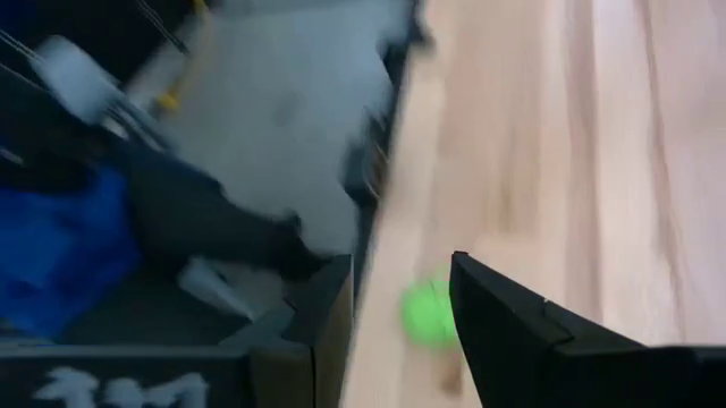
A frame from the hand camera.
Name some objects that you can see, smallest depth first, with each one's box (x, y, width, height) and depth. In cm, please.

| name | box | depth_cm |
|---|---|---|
| green ball | [402, 280, 56, 68] | 26.4 |
| blue cloth | [0, 168, 141, 169] | 63.2 |

